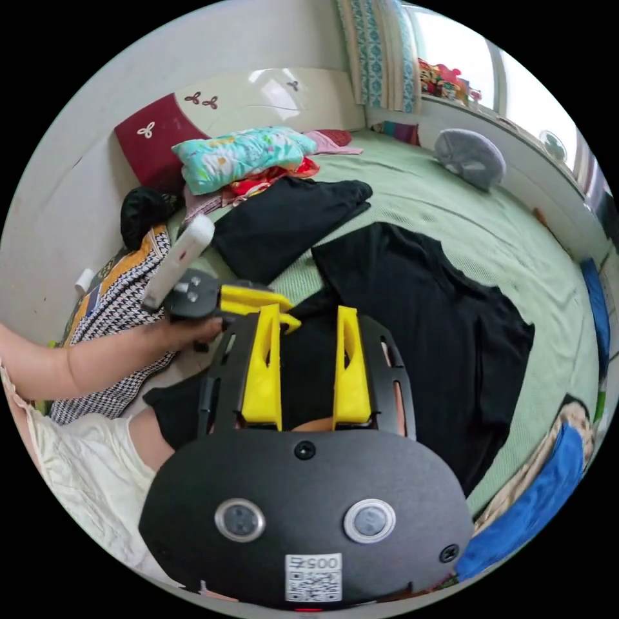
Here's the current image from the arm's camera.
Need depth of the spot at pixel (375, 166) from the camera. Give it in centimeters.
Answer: about 58.1 centimeters
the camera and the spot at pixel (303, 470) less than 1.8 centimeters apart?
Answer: no
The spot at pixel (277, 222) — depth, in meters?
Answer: about 0.356 meters
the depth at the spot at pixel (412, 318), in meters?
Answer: about 0.261 meters
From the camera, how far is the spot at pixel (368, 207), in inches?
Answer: about 15.6 inches
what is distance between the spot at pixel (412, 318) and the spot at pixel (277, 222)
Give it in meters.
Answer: about 0.326 meters
